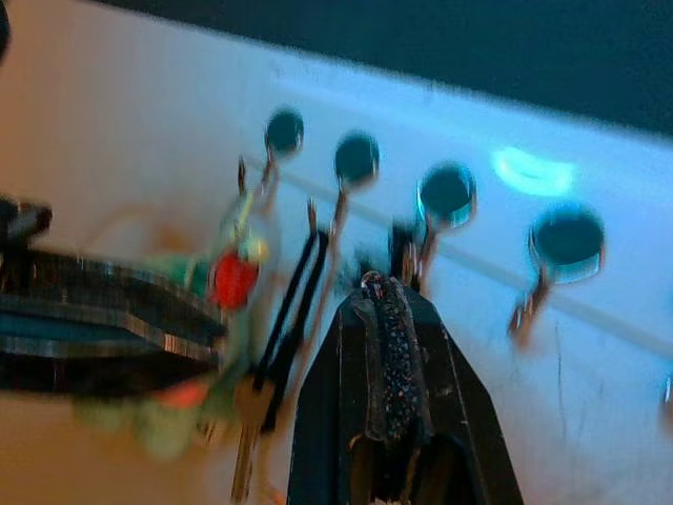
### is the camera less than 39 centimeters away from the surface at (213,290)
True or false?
true

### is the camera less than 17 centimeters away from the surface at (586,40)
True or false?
true

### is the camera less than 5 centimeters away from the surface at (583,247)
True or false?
false

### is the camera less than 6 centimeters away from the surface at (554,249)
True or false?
false

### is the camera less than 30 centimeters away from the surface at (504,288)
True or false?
true

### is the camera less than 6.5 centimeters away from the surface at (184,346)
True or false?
false

